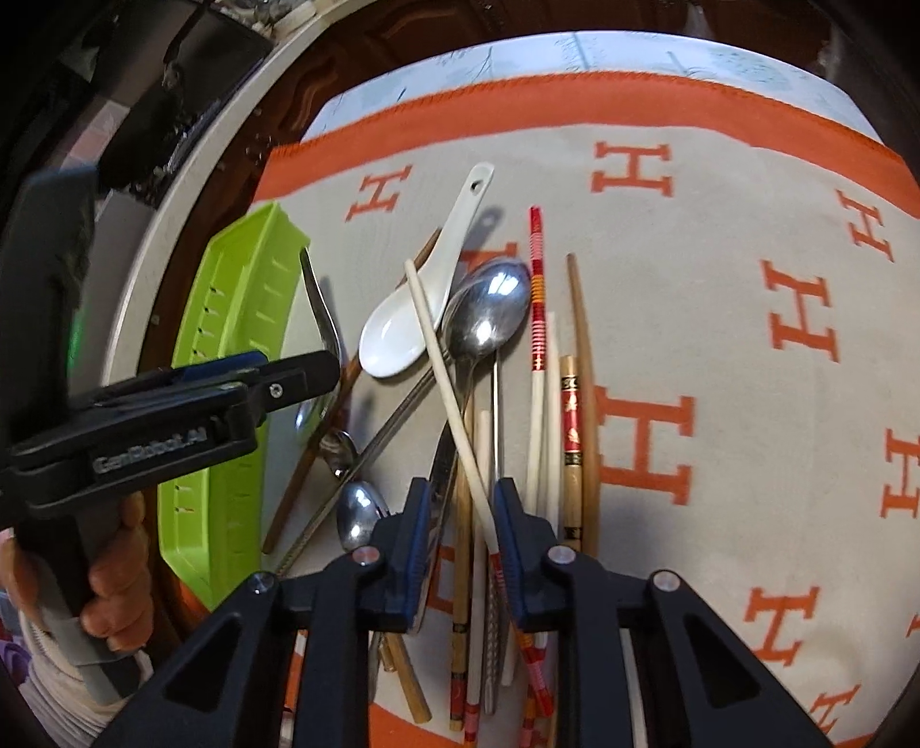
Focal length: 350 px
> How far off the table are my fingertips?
2.8 centimeters
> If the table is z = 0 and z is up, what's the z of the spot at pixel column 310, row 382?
5.3 centimeters
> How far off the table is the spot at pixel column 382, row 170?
0.0 centimeters
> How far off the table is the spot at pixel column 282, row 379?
6.8 centimeters
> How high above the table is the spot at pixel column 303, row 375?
5.7 centimeters
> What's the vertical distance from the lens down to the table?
15.1 centimeters
